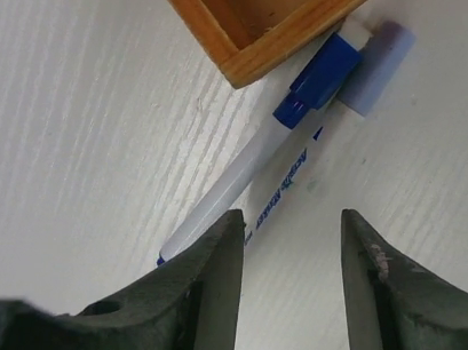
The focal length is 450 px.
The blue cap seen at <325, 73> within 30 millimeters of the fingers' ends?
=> No
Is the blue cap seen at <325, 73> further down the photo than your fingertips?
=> No
